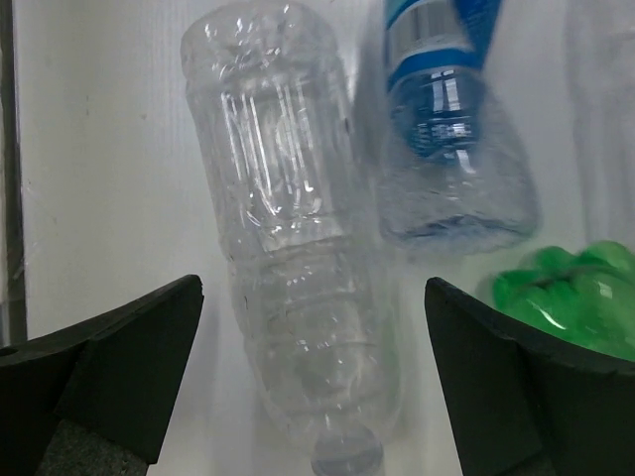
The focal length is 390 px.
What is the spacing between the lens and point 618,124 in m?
0.19

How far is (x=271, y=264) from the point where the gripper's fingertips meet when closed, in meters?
0.05

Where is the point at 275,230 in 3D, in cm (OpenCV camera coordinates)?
(-2.5, -0.2, 19.4)

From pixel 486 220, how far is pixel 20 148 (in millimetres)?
215

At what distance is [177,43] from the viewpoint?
0.610ft

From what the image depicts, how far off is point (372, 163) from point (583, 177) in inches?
4.23

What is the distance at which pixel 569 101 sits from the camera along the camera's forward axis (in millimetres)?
192

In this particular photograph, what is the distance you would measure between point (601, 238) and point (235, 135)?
0.627 ft

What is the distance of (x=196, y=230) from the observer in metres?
0.19

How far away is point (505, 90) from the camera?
19.1cm

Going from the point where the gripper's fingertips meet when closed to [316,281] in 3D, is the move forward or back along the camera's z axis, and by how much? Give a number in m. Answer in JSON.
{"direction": "forward", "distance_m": 0.047}

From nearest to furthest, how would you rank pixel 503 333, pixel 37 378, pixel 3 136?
pixel 37 378
pixel 503 333
pixel 3 136

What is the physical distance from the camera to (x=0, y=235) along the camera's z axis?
0.19 meters

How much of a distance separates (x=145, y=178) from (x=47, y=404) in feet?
0.46

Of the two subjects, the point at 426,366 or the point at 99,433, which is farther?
the point at 426,366

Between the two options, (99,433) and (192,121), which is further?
(192,121)

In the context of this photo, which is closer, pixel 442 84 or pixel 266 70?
pixel 442 84

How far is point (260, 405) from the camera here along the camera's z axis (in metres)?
0.20

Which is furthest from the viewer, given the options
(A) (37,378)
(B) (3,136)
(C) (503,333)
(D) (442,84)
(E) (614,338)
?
(B) (3,136)

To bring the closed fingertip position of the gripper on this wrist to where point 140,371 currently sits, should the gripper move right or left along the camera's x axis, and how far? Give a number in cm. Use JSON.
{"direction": "left", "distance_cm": 4.3}

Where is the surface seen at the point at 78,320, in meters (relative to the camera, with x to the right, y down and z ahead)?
(-0.126, 0.044, 0.196)

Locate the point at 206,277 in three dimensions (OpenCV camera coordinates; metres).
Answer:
(-0.060, 0.021, 0.195)

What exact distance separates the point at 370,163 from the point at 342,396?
120mm

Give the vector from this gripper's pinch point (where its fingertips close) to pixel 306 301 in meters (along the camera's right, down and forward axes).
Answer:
(-0.004, 0.015, 0.048)

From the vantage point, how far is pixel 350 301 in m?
0.20

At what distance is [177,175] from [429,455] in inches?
7.68

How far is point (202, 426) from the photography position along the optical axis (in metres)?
0.20
